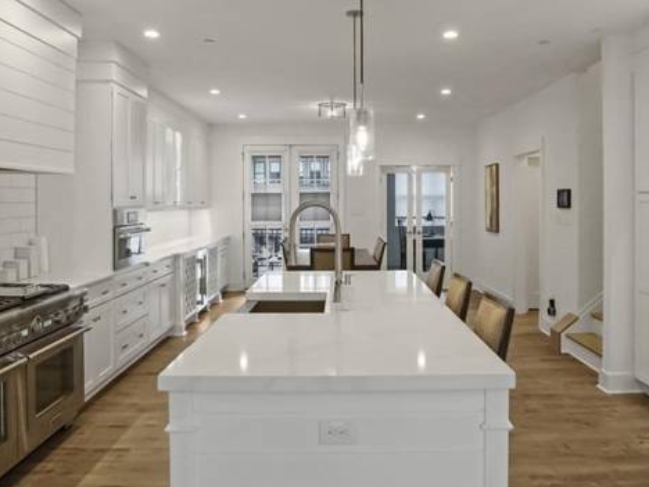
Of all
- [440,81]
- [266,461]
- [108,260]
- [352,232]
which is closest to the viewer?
[266,461]

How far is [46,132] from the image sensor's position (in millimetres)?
3560

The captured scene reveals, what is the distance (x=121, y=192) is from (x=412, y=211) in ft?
17.3

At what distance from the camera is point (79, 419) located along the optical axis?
396 cm

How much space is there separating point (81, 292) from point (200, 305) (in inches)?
141

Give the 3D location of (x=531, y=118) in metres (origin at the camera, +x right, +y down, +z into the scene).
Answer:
(2.34, -1.41, 6.60)

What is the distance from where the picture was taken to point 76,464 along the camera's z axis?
331 cm

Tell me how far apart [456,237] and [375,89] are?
3.61 meters

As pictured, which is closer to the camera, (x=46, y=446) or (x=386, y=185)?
(x=46, y=446)

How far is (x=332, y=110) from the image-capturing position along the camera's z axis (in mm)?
6681

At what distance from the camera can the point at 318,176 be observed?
905 centimetres

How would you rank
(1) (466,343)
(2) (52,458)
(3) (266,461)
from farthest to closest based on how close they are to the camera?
(2) (52,458)
(1) (466,343)
(3) (266,461)

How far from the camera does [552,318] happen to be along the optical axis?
6135 millimetres

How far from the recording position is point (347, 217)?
902 centimetres

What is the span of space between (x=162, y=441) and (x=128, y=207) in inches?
80.7

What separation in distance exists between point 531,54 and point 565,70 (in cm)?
75

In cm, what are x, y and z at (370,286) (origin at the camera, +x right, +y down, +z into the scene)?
(26, 23, 338)

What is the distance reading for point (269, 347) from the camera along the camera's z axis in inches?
77.3

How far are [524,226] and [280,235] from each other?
142 inches

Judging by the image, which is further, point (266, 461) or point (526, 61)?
point (526, 61)

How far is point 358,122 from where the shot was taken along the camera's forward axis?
3.20 meters

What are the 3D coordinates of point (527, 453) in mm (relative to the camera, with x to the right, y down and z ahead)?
(1102, 1125, 3298)

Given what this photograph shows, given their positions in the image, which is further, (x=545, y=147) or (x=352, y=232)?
(x=352, y=232)
